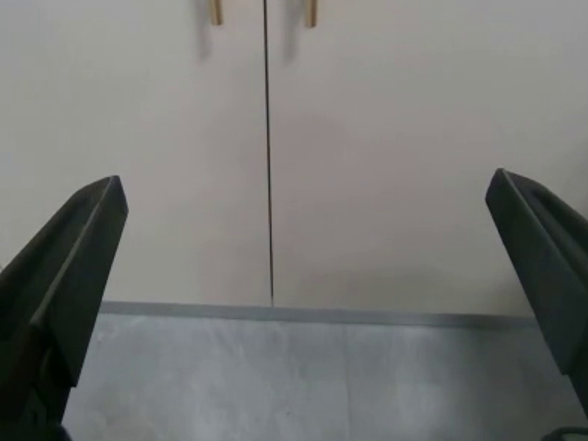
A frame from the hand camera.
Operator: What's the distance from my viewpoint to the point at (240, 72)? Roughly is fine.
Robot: Roughly 19 in from the viewpoint.
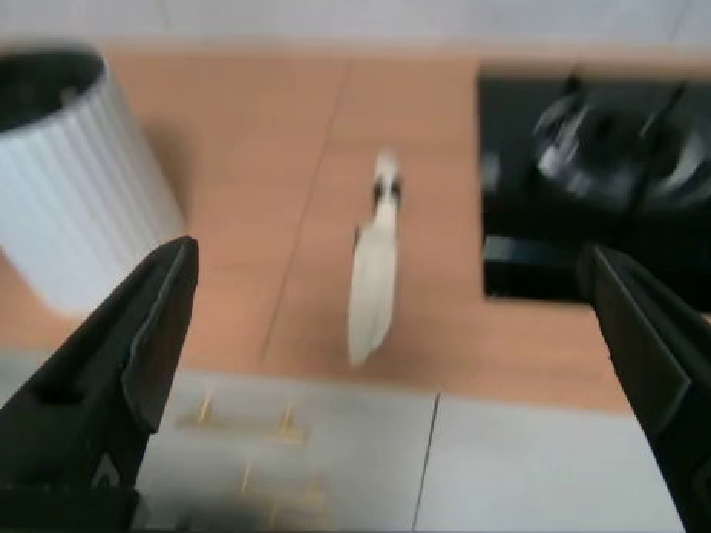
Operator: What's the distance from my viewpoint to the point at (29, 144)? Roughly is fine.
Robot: Roughly 13 in from the viewpoint.
